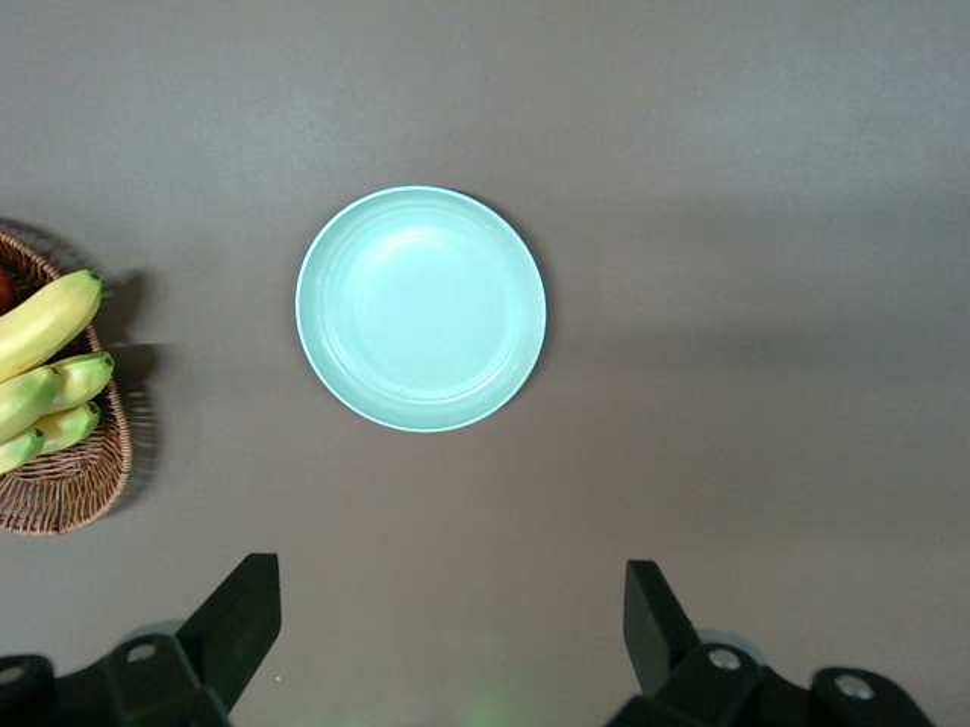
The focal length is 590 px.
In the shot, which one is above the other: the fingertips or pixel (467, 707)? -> the fingertips
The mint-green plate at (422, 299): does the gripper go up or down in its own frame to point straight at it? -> up
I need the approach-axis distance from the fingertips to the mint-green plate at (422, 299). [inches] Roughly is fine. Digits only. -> 13
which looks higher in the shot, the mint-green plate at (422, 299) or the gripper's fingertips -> the mint-green plate at (422, 299)
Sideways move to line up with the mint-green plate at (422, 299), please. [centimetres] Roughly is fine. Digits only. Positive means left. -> 5
